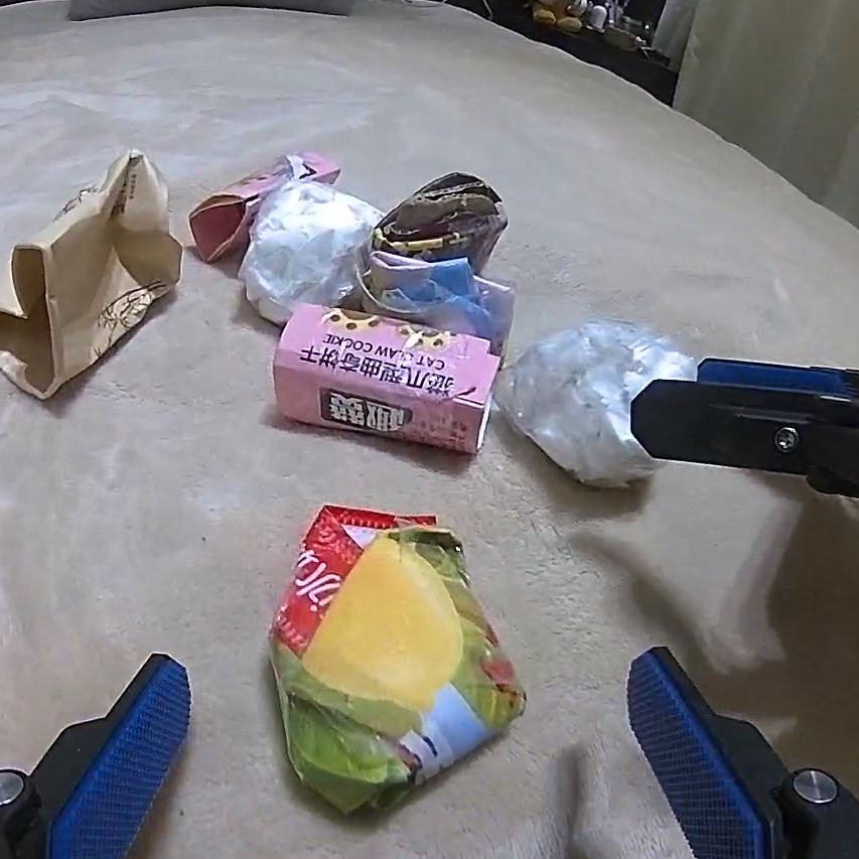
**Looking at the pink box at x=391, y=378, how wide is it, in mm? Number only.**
34

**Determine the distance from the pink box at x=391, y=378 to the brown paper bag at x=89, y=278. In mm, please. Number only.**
105

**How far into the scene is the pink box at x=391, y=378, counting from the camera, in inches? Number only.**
6.9

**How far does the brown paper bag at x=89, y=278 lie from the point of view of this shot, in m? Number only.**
0.172

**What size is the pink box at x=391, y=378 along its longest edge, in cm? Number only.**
6.3

